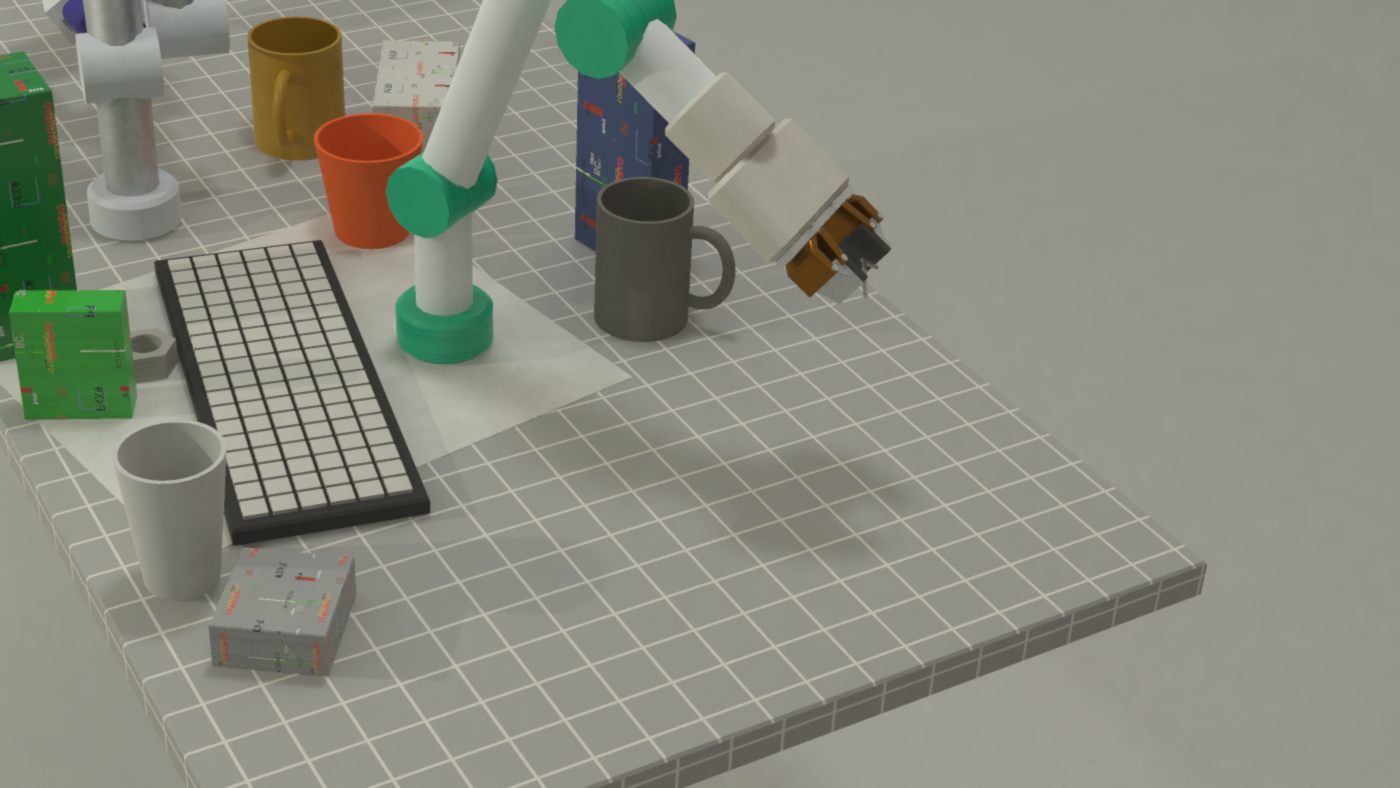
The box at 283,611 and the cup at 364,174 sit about 0.48 meters from each other.
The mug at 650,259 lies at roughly 1.61 meters from the camera.
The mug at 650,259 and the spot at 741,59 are 2.16 meters apart.
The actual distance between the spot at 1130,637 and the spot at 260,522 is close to 1.33 meters.
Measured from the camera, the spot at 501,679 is 1.32 meters away.
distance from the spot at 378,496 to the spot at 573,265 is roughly 0.36 meters
